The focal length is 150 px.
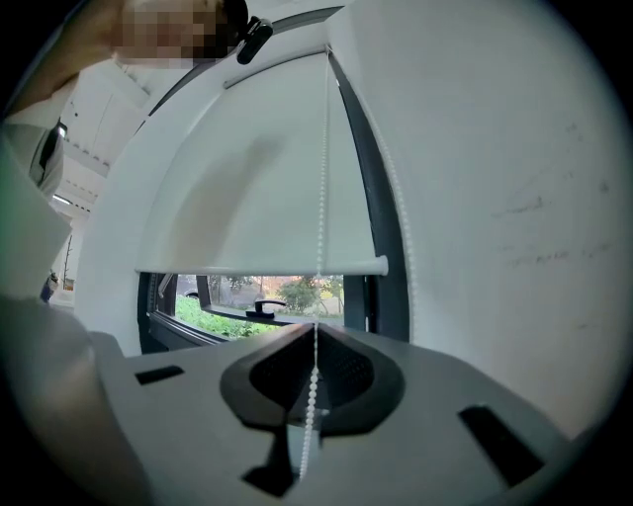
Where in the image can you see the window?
(260, 295)

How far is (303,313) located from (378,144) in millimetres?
495

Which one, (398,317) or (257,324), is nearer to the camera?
(398,317)

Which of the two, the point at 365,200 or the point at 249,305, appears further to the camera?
the point at 249,305

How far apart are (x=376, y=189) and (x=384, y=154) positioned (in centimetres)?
6.8

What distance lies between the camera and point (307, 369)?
8.9cm

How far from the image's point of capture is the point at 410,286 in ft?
0.51

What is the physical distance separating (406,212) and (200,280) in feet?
2.58

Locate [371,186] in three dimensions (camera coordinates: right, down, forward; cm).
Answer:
(8.3, -9.6, 20.8)

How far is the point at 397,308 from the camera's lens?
6.26 inches

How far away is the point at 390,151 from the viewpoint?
18.6 cm

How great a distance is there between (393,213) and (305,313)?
409 millimetres

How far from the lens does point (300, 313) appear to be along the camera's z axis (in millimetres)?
472

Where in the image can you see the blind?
[248, 188]

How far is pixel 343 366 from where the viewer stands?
71mm

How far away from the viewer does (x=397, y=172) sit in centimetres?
17.7

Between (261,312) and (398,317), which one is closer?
(398,317)

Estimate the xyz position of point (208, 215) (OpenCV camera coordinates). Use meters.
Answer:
(-0.214, -0.066, 0.254)

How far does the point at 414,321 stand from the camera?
5.56 inches
